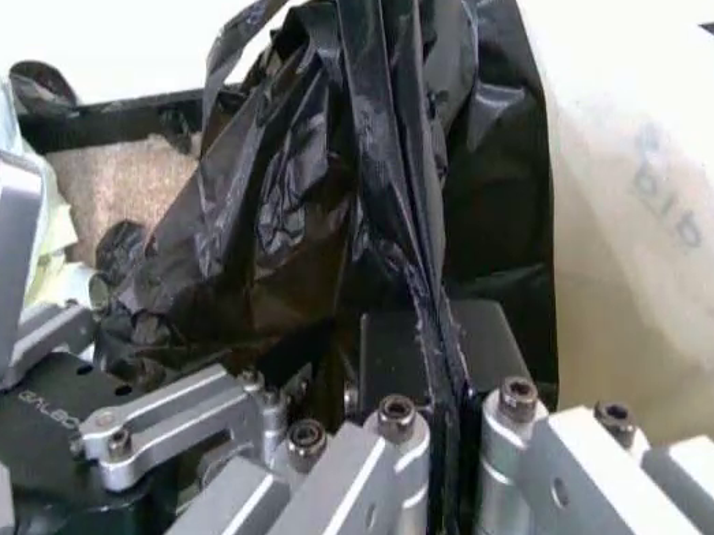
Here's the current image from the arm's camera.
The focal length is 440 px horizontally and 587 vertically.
Distance (pixel column 17, row 130, pixel column 159, row 113) (centimeters) = 14.8
pixel column 62, row 26 to pixel column 100, row 81 straight line (centimeters) = 6.1
closer one (pixel column 62, row 26, pixel column 159, row 113) = pixel column 62, row 26
